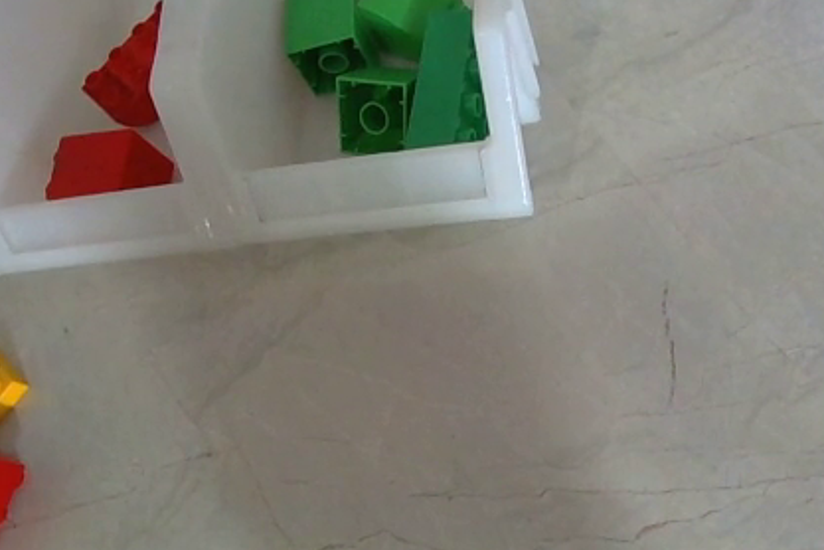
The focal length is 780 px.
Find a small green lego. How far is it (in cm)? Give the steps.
Location: (327, 36)
Endpoints: (288, 41), (363, 23)
Size in pixels = √((363 − 288)² + (41 − 23)²) = 77 px
Physical size ≈ 3.3 cm
Distance from the camera = focal length × physical size / size in pixels = 780 × 3.3 / 77 = 33.4 cm
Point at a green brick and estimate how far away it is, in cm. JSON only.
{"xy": [451, 115], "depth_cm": 29.5}
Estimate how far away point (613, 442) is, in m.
0.27
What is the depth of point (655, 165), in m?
0.30
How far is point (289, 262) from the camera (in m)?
0.33
